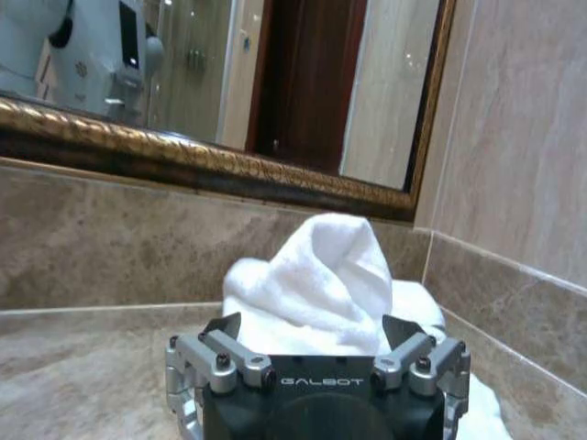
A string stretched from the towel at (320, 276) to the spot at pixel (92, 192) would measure 26 cm.
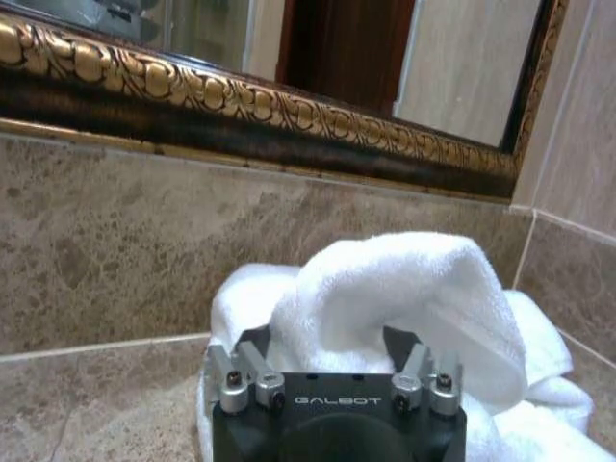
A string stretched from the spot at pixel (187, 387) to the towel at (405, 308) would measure 15 cm.
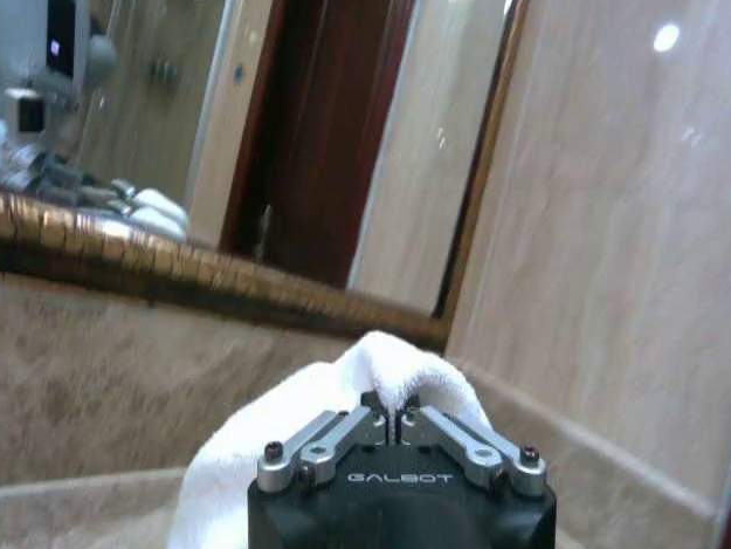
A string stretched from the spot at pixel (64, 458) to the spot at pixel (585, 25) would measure 83 cm.
